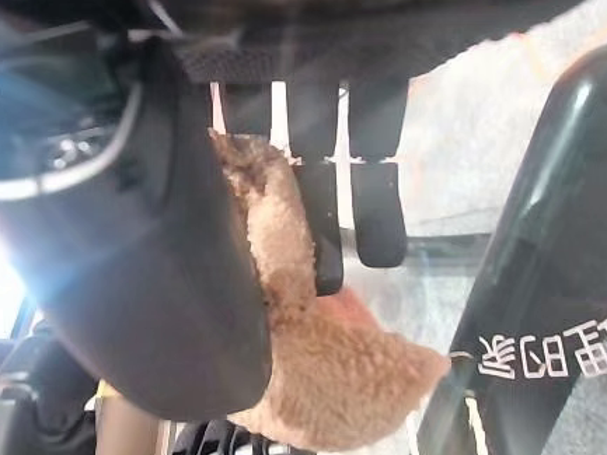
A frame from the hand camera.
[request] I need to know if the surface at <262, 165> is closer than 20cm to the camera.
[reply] yes
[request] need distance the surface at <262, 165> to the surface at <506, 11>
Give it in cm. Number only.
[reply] 6.6
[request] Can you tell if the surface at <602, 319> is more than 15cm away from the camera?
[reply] yes
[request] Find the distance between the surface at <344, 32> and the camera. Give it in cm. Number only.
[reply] 5.9
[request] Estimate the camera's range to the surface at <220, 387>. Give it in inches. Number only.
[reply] 3.3
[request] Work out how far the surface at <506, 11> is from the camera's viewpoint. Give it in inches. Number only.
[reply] 2.2
